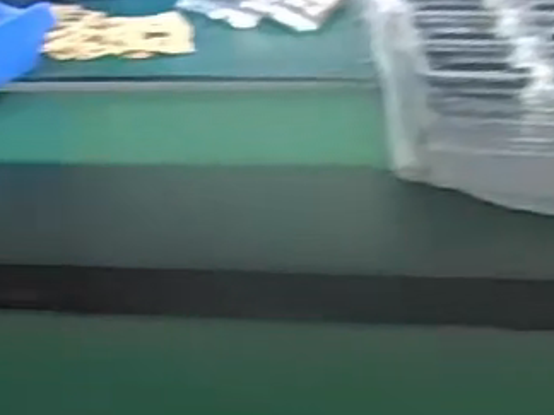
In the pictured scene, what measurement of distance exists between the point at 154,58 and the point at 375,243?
1.017 ft

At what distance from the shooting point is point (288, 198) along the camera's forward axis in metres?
0.845

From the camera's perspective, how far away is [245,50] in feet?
3.300

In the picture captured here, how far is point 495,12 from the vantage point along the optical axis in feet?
2.979

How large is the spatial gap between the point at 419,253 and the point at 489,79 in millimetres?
141

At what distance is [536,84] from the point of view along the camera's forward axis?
0.803 m

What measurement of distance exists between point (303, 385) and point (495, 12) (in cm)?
35.8

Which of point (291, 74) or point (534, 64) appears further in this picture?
point (291, 74)

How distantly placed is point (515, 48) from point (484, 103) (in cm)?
6.8

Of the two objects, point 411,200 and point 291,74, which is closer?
point 411,200

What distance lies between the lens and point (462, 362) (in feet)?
2.585

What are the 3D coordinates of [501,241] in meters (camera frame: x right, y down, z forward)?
(0.161, 0.027, 0.796)

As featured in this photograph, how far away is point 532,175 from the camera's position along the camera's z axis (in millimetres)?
794

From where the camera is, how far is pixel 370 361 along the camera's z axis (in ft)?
2.644

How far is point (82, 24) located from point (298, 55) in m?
0.223

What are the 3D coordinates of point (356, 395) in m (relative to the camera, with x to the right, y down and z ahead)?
(0.060, 0.151, 0.817)

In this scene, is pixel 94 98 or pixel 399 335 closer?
pixel 399 335

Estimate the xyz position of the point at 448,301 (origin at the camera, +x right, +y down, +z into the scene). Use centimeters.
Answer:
(12.2, 7.1, 77.9)

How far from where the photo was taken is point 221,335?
2.670ft

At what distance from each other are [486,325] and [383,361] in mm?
81

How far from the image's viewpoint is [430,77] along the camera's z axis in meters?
0.812
